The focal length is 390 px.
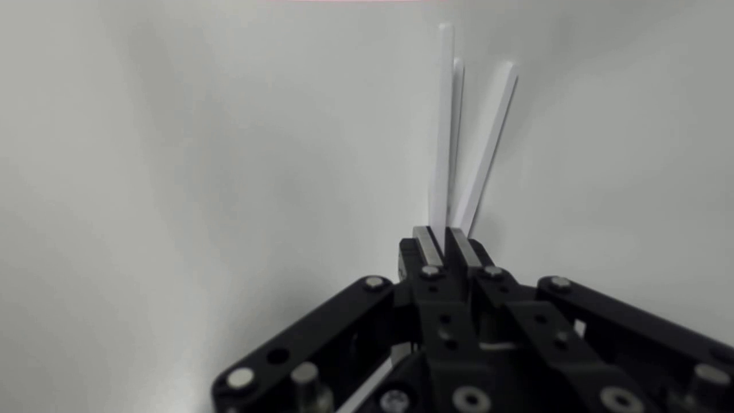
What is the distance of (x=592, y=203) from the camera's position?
0.631ft

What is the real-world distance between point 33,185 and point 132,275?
0.193ft

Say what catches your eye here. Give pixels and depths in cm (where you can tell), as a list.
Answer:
- pale strip [367,385]
- white utensil [444,125]: 17.8 cm

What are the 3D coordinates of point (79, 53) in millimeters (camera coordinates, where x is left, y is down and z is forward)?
(117, -64, 163)

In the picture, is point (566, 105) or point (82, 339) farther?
point (82, 339)

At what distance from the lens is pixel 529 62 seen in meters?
0.171

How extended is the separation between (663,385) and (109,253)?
0.718ft

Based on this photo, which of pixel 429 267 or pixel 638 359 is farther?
pixel 429 267

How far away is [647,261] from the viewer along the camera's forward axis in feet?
0.668

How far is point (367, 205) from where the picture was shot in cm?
18.8

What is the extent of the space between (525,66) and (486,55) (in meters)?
0.018

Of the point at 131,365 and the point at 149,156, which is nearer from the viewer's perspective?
the point at 149,156

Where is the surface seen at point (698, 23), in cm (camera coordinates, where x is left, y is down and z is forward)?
(-14.4, -7.8, 16.8)

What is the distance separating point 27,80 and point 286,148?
0.364 feet

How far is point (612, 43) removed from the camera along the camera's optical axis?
0.170 m

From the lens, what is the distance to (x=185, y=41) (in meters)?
0.163

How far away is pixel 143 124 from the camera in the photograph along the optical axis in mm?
173

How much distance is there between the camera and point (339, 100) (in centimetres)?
17.3
